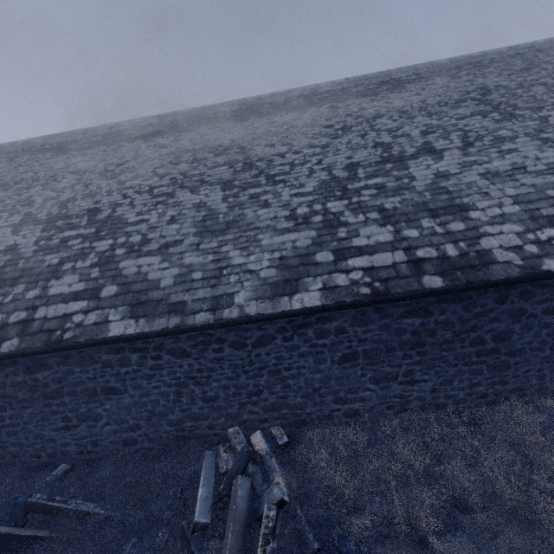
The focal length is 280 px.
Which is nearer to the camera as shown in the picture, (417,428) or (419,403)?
(417,428)

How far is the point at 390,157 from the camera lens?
23.4ft

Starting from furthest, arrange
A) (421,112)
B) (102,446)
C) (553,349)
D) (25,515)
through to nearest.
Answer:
(421,112) → (102,446) → (553,349) → (25,515)

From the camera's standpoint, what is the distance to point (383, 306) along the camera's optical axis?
16.6 ft

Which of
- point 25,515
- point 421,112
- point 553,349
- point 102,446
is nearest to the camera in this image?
point 25,515

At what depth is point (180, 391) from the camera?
216 inches

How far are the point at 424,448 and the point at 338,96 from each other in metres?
10.7

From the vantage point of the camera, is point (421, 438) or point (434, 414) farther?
point (434, 414)

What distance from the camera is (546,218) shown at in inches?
209

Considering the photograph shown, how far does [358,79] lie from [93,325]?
1137cm

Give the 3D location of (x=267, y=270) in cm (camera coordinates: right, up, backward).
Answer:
(-18, 13, -549)

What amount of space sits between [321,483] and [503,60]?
13.9 metres

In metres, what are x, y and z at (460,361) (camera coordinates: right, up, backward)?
(3.45, -1.59, -5.22)

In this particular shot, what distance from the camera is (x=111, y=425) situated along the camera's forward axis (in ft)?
18.6

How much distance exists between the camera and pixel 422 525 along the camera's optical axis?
11.8ft

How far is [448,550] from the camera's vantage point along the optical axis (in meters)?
3.47

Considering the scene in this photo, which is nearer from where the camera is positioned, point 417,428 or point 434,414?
point 417,428

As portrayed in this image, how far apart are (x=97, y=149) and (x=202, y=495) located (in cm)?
1110

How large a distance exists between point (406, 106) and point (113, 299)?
9.80m

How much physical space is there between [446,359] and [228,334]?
4124 mm

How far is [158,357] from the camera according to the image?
5348 millimetres

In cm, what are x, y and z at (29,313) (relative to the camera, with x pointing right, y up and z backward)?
(-505, -75, -566)

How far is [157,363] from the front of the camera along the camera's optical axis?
538cm
